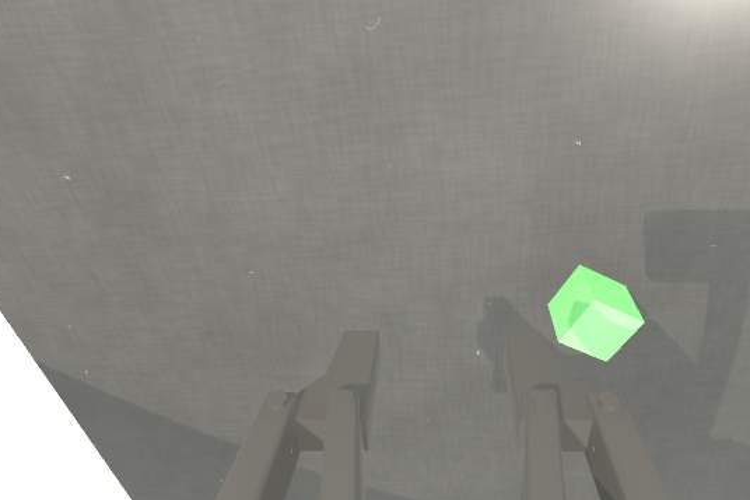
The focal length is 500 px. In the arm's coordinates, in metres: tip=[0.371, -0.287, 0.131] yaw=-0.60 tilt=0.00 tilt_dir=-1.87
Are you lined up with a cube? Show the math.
Cube: at (593, 314)
Where the gripper would land: (442, 192)
Gap right in the picture ≈ 0.068 m
Gap up in the picture ≈ -0.048 m
Picture right, in the arm's axes = (cos(yaw), sin(yaw)) = (cos(-0.60), sin(-0.60)) = (0.825, -0.565)
Picture up, in the arm's axes = (-sin(yaw), cos(yaw)) = (0.565, 0.825)
Move = gap right · picture right + gap up · picture up = 0.068 · (0.825, -0.565) + (-0.048) · (0.565, 0.825) = (0.029, -0.078) m
New position = tip + move = (0.371, -0.287) + (0.029, -0.078) = (0.400, -0.365) m
Distance to move = √(0.029² + (-0.078)²) = 0.083 m
Lined up (within 0.02 m)? 0.083 ≥ 0.02, so no
